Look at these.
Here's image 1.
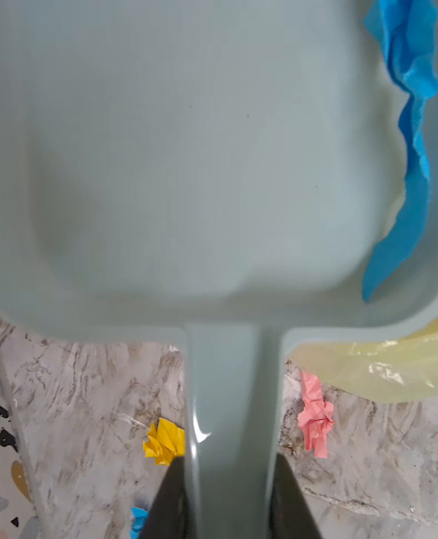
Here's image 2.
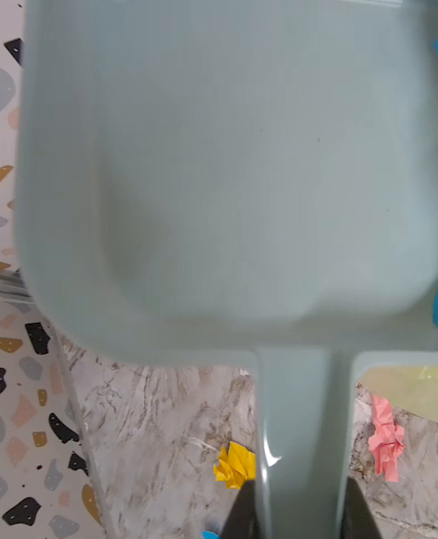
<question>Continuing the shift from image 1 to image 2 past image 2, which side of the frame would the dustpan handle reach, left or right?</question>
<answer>Right.</answer>
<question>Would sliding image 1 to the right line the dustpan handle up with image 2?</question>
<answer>Yes.</answer>
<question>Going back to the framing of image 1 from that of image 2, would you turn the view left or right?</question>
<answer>Right.</answer>
